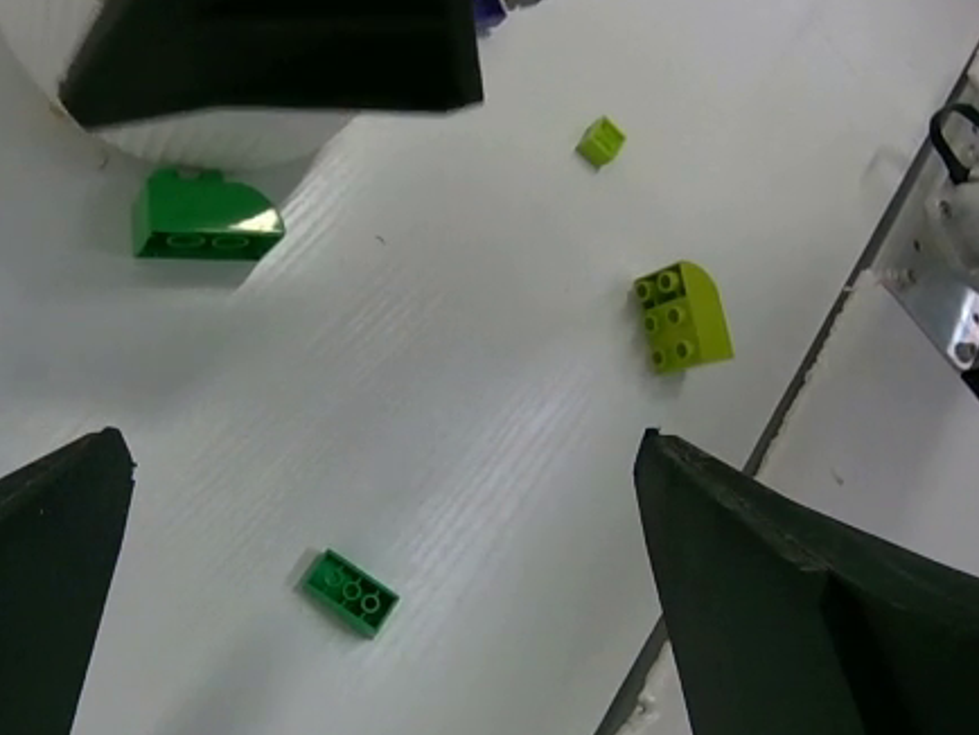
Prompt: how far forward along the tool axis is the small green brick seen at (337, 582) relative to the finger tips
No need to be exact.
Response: approx. 6 centimetres

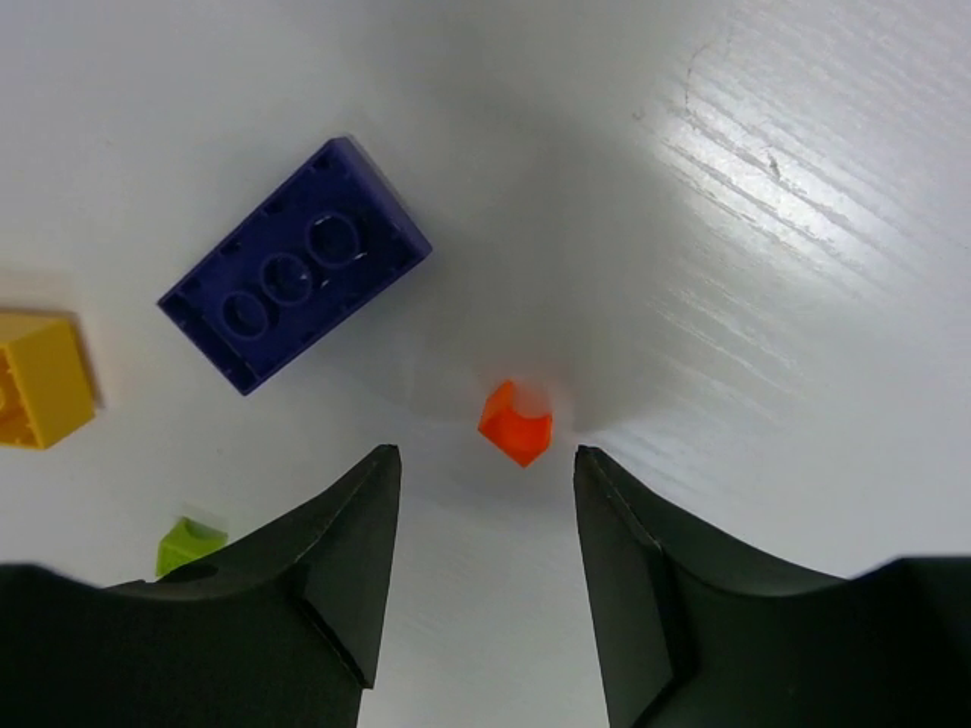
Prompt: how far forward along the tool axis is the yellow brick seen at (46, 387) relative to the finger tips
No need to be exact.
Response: approx. 2 centimetres

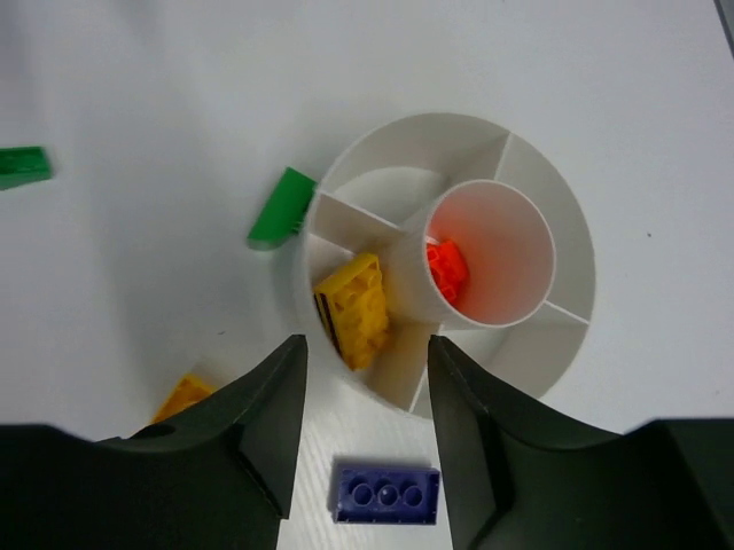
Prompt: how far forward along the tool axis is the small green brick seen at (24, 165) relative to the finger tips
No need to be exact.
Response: approx. 12 centimetres

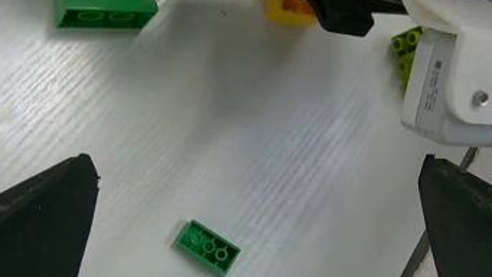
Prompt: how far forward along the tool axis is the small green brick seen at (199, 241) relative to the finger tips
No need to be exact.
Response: approx. 6 centimetres

